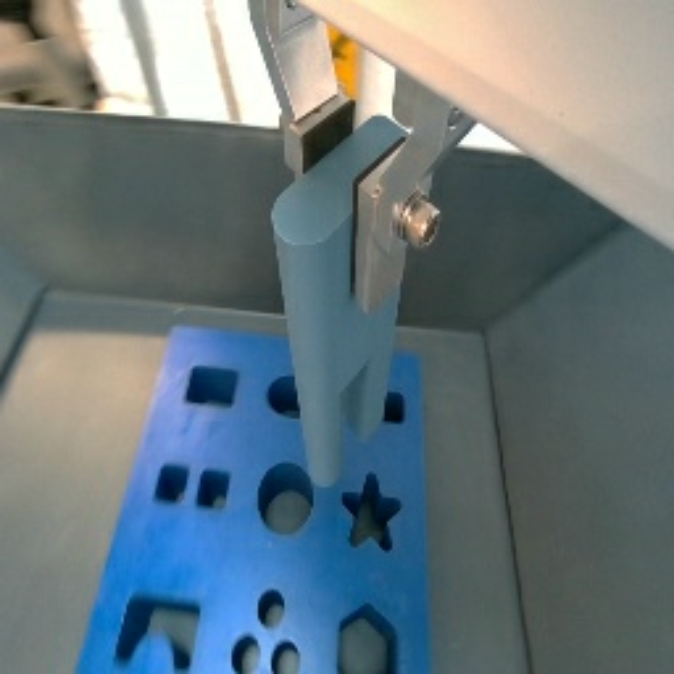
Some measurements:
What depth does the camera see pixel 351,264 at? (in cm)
13.7 cm.

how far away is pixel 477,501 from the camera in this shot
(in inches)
14.5 in.

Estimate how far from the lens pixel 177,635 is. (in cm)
30.6 cm.

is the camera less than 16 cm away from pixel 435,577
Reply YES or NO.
NO.

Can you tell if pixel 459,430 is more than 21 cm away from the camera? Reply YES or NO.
YES.

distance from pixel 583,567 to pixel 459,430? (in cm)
12.9 cm.

